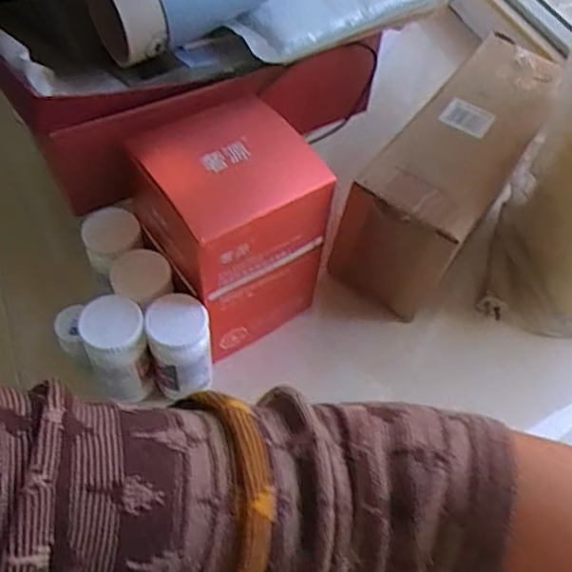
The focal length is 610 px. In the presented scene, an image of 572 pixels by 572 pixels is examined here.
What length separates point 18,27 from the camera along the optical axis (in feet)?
1.558

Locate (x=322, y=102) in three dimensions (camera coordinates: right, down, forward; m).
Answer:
(0.035, -0.178, 0.590)

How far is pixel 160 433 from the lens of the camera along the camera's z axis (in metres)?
0.214

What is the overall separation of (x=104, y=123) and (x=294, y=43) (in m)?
0.172

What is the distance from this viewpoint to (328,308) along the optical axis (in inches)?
26.61

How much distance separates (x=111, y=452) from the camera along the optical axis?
206mm

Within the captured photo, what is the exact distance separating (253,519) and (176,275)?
31.6 centimetres

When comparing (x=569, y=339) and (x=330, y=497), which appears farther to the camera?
(x=569, y=339)

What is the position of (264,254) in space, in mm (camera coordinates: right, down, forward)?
(-17, -25, 481)

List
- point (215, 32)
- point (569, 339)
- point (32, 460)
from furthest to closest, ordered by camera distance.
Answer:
point (569, 339) → point (215, 32) → point (32, 460)

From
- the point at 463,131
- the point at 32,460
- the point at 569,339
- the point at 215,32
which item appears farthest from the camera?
the point at 569,339

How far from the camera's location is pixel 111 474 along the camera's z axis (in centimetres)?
20.0

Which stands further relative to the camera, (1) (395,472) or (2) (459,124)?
(2) (459,124)

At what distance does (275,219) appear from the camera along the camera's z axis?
1.495 ft

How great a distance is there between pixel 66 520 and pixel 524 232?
0.599m

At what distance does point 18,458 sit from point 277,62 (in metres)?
0.406

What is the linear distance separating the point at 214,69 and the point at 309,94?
0.361 feet

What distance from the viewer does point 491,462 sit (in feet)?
0.734

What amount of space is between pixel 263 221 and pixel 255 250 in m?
0.029

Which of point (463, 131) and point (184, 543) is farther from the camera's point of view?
point (463, 131)

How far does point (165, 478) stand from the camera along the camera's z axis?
0.204m

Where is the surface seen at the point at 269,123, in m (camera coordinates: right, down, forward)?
(-0.013, -0.128, 0.480)

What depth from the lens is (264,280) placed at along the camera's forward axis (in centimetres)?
51.3
